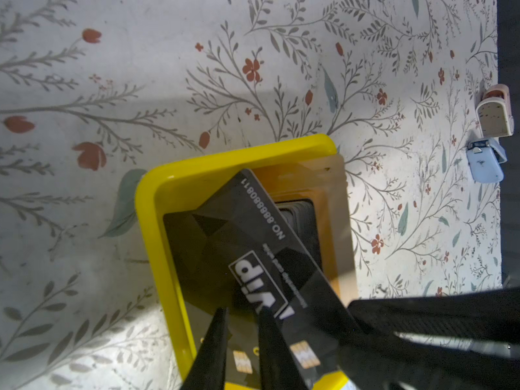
Operator: For the gripper to line up with the black VIP credit card seen at (246, 267), what vertical move in the end effector's frame is needed?
(A) up: 2.0 cm
(B) down: 2.0 cm
Robot: A
Operator: State the lateral offset of the black VIP credit card seen at (246, 267) with respect to the gripper tips. In cm, please.
Robot: Right: 0.3 cm
Operator: What's the range from the camera to the black VIP credit card seen at (246, 267)?
(A) 20.3 cm
(B) 4.3 cm
(C) 9.3 cm
(D) 2.0 cm
Robot: C
